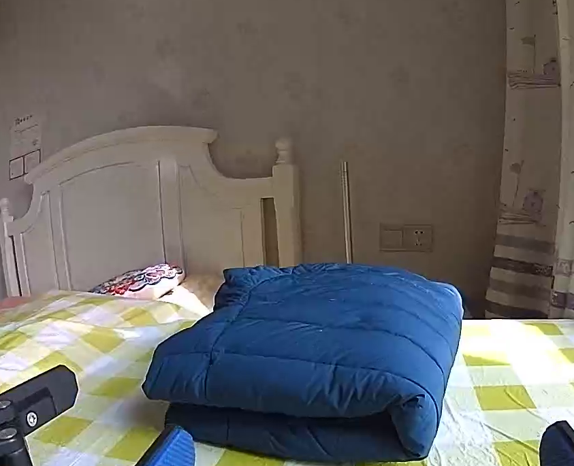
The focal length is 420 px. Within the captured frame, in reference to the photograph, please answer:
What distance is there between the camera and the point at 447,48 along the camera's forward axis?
1.23m

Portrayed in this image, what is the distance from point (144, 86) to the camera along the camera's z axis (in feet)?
5.13

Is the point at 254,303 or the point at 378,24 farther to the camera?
the point at 378,24

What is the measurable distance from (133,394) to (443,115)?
3.932 ft

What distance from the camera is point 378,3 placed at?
128.3 centimetres

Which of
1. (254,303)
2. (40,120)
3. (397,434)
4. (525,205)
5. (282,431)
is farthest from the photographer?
(40,120)

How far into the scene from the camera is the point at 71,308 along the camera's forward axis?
672mm

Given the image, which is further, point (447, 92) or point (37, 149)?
point (37, 149)

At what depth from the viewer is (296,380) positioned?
0.27 m

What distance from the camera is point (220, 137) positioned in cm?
147.6

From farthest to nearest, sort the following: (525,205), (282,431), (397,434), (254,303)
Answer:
1. (525,205)
2. (254,303)
3. (282,431)
4. (397,434)

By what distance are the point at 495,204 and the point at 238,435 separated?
119.3 centimetres

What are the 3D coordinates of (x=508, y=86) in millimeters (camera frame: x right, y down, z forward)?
(580, -435, 995)

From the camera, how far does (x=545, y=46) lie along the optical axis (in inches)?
34.63

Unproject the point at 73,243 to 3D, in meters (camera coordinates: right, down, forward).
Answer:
(-0.925, 0.004, 1.651)

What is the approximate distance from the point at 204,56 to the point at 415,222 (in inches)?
38.95

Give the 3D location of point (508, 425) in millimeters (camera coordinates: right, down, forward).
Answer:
(187, 162, 293)

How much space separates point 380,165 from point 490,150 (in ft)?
1.18

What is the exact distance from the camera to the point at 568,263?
1.946 ft

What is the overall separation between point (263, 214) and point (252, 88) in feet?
1.50

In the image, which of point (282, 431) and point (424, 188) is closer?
point (282, 431)

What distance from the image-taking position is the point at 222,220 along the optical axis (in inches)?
56.77

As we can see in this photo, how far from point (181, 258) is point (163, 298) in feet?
0.96
